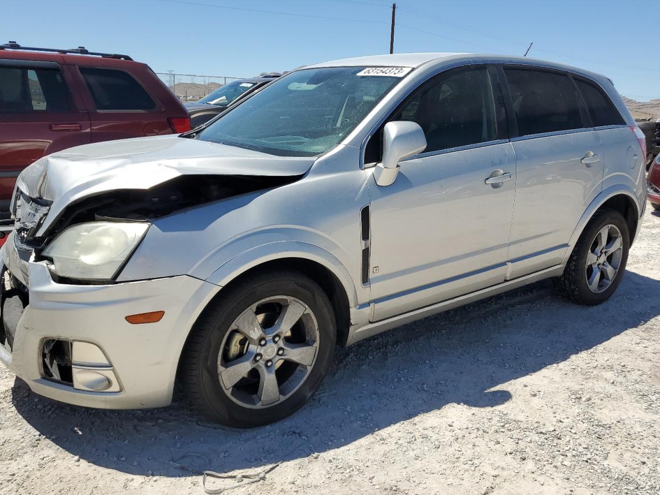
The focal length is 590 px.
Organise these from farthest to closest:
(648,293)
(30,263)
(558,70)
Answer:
(648,293)
(558,70)
(30,263)

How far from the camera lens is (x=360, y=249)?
2957 mm

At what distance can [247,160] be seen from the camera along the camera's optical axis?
2.79 metres

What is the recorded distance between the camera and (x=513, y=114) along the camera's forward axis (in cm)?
372

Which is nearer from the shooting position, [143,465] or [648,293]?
[143,465]

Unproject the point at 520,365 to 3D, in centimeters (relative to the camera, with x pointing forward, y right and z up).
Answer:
(359, 117, -72)

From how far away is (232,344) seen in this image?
2734 mm

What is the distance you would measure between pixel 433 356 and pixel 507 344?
0.57 m

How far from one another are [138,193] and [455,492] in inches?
74.5

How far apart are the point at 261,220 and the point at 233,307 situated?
0.40 meters

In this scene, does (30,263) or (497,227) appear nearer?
(30,263)

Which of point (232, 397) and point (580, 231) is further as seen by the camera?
point (580, 231)

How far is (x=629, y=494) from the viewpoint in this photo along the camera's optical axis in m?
2.47

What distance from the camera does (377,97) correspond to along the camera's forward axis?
322cm

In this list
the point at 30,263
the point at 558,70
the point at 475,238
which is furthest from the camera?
the point at 558,70

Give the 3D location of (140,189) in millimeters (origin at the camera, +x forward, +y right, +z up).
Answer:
(2488, -802, 248)

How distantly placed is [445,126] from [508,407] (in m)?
1.60

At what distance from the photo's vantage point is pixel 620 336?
4061 millimetres

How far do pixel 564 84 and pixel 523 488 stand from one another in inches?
114

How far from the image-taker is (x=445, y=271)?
3.39 m

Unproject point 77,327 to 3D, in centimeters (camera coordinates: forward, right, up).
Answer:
(238, -102, -32)

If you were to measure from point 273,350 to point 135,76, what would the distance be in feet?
15.2

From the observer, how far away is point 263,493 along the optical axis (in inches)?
94.7
